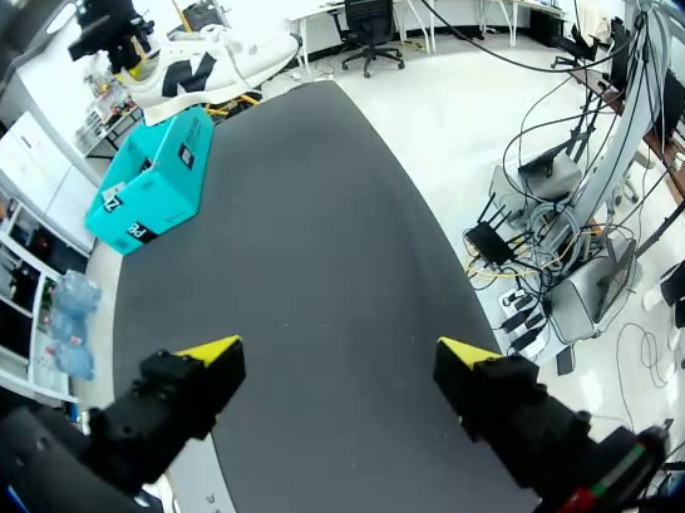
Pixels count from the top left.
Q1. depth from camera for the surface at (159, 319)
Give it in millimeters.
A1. ~404 millimeters.

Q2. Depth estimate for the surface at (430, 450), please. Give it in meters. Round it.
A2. ~0.23 meters.

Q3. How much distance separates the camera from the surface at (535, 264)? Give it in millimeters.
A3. ~845 millimeters.

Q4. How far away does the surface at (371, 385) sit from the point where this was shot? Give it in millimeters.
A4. ~288 millimeters.

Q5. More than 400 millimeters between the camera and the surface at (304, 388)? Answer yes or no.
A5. No.

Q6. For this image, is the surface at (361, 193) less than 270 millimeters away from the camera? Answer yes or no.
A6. No.

